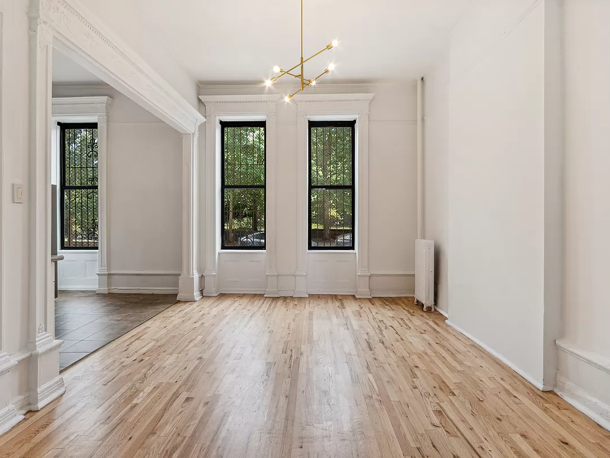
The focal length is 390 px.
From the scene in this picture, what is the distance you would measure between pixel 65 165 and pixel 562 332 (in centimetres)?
783

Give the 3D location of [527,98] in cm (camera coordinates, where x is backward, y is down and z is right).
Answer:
(-305, -101, 172)

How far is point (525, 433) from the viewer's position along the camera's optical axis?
222 centimetres

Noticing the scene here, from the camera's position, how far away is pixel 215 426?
7.52 feet

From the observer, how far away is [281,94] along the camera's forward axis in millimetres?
6388

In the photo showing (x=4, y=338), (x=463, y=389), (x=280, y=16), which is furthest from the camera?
(x=280, y=16)

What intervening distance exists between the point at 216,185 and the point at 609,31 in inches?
209

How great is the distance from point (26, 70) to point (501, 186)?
3698 mm

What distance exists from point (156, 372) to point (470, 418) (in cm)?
233

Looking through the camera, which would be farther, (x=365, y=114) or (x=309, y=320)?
(x=365, y=114)

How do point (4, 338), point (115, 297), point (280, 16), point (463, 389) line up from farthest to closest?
point (115, 297) → point (280, 16) → point (463, 389) → point (4, 338)

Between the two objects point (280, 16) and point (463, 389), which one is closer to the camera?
point (463, 389)

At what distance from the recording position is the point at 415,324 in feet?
15.5

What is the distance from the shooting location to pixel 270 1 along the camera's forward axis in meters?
4.00

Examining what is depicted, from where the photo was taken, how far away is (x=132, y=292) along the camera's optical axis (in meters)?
6.68

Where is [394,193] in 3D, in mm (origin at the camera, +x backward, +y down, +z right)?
(-6366, -571, 1445)

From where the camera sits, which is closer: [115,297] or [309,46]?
[309,46]

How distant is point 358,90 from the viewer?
6.40 meters

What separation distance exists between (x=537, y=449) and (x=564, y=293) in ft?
3.89

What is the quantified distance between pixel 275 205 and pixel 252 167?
2.79 feet

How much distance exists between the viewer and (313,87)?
6.40m

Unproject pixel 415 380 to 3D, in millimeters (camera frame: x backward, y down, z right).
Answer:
(-3000, 1156, 847)

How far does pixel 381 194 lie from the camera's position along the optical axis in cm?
637
